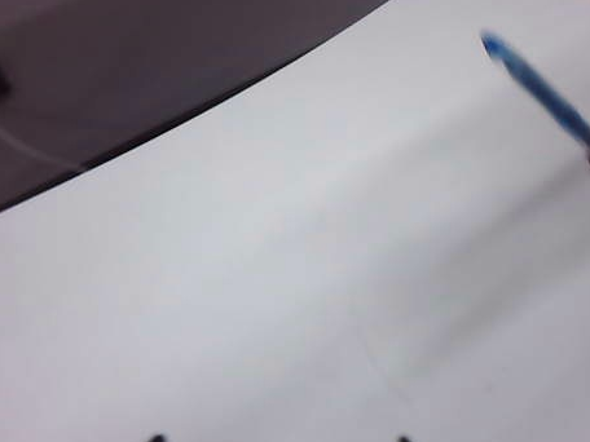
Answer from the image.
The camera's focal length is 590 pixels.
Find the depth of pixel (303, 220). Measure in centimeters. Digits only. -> 39.7
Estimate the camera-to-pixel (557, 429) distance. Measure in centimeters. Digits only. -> 35.9
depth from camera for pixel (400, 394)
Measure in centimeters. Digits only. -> 36.0
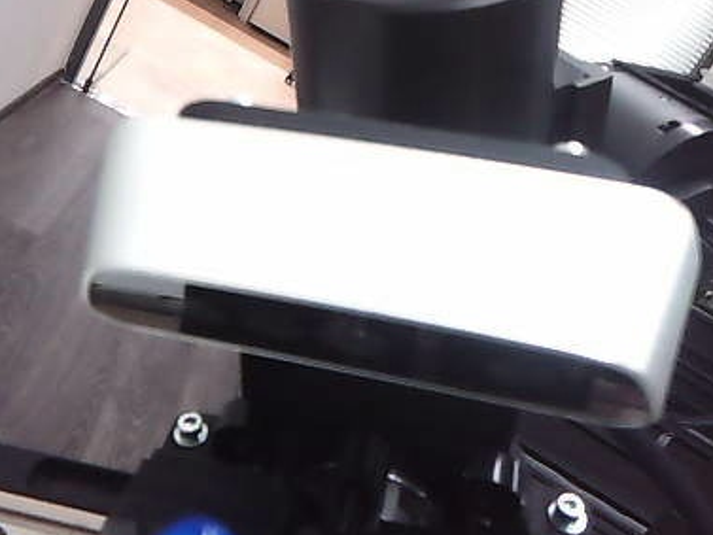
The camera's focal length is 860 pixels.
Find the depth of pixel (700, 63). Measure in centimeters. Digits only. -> 327.5
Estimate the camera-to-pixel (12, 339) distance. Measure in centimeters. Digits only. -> 214.0
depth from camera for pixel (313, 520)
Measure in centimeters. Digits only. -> 14.8
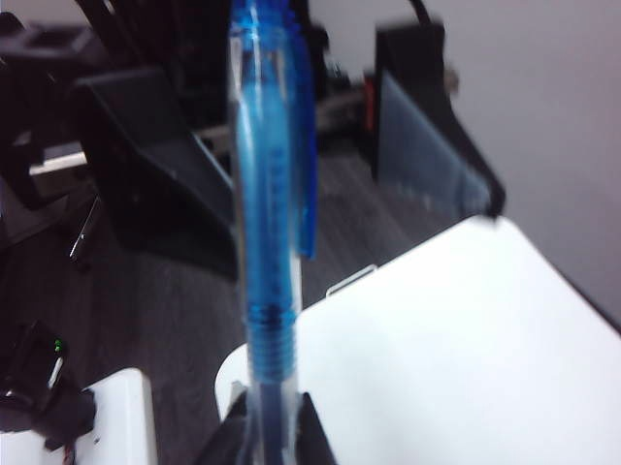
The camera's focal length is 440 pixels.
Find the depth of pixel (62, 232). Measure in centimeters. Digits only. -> 242.4
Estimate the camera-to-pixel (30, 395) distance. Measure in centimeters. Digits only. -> 42.9
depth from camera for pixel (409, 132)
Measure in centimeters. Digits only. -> 15.5
